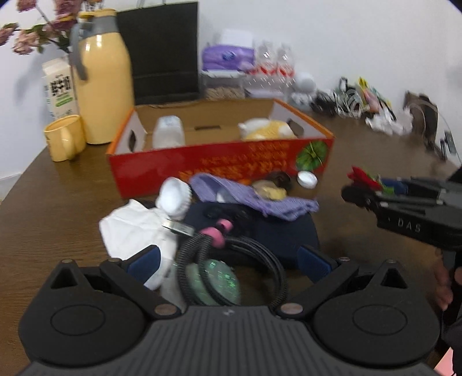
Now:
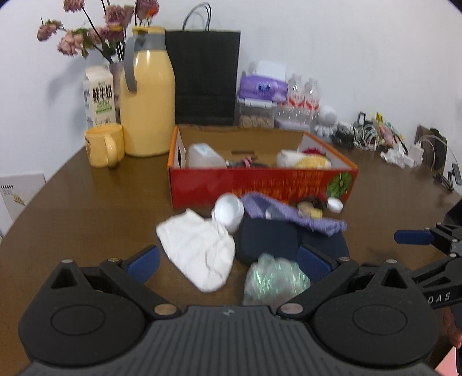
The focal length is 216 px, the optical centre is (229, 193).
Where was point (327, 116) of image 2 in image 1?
[304, 82]
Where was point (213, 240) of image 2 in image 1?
[153, 233]
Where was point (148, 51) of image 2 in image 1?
[98, 35]
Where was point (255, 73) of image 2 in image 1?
[219, 43]
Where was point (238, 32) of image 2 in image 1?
[196, 2]
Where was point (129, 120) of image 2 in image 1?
[85, 109]
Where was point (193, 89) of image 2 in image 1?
[153, 67]
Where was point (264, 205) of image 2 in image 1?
[215, 187]
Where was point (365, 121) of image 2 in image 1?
[347, 87]
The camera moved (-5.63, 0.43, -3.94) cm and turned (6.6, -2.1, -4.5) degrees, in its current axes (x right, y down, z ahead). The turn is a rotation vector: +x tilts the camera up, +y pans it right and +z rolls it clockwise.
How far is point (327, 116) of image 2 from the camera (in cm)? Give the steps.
In image 1: (304, 82)
Lens distortion: too large to triangulate
Depth by eye: about 69.8 cm
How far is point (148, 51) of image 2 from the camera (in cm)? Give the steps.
In image 1: (98, 35)
Lens distortion: too large to triangulate
Depth by eye: about 37.8 cm
